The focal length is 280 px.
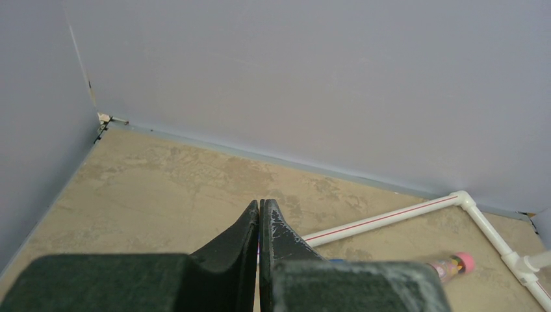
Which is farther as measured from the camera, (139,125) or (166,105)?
(139,125)

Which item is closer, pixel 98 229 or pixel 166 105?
pixel 98 229

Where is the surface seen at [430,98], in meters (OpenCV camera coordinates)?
(0.275, -0.110, 0.506)

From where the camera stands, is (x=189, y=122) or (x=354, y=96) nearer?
(x=354, y=96)

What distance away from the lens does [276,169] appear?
64.3cm

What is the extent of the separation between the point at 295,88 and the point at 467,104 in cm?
31.8

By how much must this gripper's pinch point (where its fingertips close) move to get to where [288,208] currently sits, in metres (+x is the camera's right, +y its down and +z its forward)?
(0.027, 0.080, 0.438)

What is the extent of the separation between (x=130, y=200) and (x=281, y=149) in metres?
0.327

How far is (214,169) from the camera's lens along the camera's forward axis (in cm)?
59.9

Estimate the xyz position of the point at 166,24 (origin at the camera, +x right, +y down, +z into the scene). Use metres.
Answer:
(-0.182, -0.216, 0.444)

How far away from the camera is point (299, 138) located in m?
0.617

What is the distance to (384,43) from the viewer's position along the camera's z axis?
0.437 metres

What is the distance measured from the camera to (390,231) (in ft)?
2.019

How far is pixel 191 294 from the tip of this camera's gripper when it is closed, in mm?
114

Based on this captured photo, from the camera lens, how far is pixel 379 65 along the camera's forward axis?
465 millimetres

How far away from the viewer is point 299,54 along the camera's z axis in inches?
18.25

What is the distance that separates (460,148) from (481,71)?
194mm

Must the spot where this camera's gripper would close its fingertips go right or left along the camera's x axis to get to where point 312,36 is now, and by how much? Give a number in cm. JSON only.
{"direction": "right", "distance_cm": 6.0}

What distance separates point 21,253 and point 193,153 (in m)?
0.319

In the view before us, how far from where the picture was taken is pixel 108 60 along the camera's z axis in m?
0.507

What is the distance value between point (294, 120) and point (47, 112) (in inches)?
17.01

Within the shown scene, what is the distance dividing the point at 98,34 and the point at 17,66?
132 mm

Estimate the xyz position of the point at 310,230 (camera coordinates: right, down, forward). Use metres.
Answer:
(0.063, 0.145, 0.568)

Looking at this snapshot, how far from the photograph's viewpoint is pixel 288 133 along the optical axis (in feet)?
1.986

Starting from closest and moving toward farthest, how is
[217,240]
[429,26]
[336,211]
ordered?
[217,240] → [429,26] → [336,211]

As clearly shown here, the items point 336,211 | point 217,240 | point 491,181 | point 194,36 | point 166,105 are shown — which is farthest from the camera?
point 491,181

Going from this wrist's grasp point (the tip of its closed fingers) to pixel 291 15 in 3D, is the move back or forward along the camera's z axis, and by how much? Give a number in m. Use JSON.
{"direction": "forward", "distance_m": 0.269}
